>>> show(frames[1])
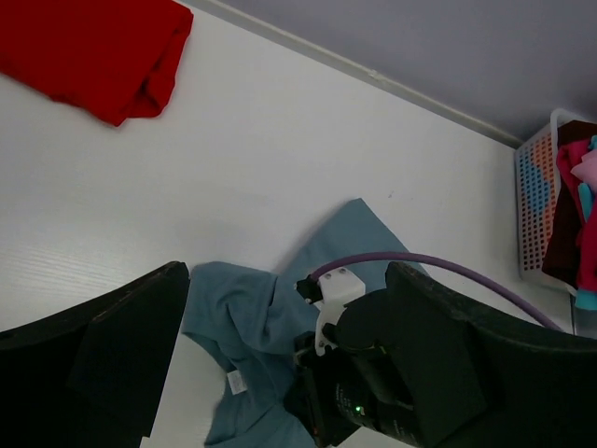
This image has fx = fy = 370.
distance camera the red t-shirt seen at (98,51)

About 0.422 metres from the camera.

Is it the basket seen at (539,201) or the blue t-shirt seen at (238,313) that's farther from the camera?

Probably the basket.

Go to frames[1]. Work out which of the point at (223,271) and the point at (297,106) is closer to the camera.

The point at (223,271) is nearer.

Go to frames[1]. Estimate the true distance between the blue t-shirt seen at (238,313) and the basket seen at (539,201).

0.568 metres

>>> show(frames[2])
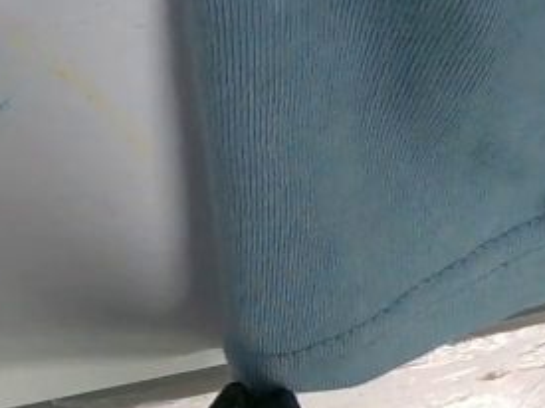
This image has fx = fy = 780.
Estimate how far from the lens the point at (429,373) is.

It's roughly 0.193 metres from the lens.

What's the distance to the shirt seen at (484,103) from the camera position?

It's about 0.108 metres away.

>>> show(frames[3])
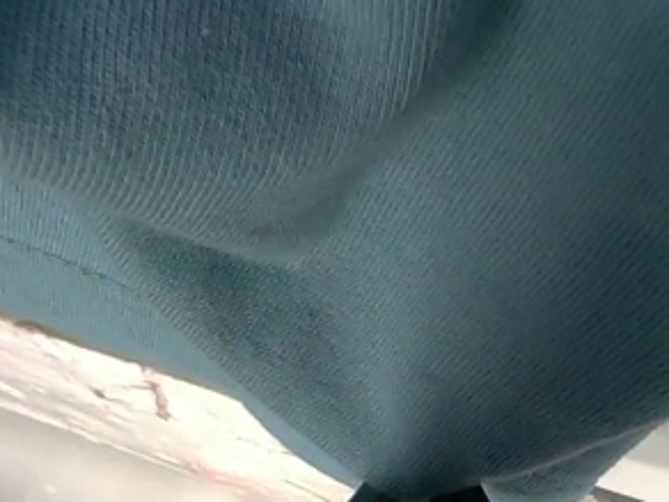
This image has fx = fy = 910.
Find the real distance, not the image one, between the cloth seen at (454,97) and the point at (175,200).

It's about 0.026 metres.

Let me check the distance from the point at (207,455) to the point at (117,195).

Around 0.173 metres, point to point.

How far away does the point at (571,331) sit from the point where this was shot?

Somewhere near 0.097 metres.

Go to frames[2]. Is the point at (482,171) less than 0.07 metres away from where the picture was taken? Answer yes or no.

No.

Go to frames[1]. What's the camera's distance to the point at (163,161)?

0.455 metres from the camera.

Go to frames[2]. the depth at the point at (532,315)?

Its depth is about 0.185 metres.

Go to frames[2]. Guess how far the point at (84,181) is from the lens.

I'd estimate 0.105 metres.

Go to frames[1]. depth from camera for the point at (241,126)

It's roughly 0.508 metres from the lens.

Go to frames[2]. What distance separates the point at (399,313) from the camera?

0.143 metres.

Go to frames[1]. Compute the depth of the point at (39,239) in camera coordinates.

Looks like 0.385 metres.

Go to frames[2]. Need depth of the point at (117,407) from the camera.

It's 0.163 metres away.

